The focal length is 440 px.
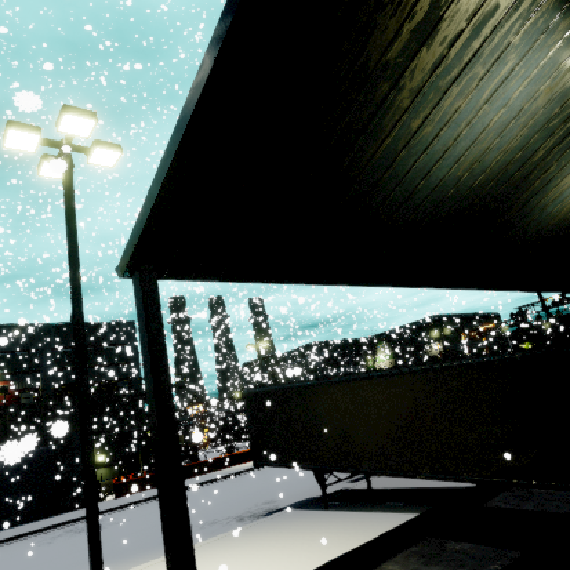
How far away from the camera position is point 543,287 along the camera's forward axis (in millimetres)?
15436

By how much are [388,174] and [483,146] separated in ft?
6.28

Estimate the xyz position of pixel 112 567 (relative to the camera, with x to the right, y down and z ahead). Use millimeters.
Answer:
(-5321, 8651, 13401)

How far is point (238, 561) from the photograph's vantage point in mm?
10729

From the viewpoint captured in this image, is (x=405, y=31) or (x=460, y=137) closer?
(x=405, y=31)

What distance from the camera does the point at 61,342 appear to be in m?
38.6

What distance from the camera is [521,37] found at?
6053 mm

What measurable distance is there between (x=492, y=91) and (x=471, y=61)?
2.87ft

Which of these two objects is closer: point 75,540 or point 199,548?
point 199,548

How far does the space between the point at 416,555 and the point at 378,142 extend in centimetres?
940

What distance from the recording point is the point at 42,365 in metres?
36.8

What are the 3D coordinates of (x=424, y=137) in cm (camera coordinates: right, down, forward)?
(205, -220, 669)

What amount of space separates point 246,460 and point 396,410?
92.4 ft

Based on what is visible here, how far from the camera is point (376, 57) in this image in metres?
5.18

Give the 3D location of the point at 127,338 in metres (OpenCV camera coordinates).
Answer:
(-15.58, 5.27, 42.54)

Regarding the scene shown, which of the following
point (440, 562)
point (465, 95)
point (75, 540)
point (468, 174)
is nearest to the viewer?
point (465, 95)

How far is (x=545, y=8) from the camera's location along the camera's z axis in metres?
5.87

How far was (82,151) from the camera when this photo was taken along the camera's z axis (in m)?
9.87

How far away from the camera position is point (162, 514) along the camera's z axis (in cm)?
519

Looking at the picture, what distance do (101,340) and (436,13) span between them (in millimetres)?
41563

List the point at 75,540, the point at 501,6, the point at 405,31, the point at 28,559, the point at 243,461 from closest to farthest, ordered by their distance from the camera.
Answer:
the point at 405,31 → the point at 501,6 → the point at 28,559 → the point at 75,540 → the point at 243,461

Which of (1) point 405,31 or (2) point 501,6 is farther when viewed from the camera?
(2) point 501,6

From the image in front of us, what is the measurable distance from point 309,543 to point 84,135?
11.0 m
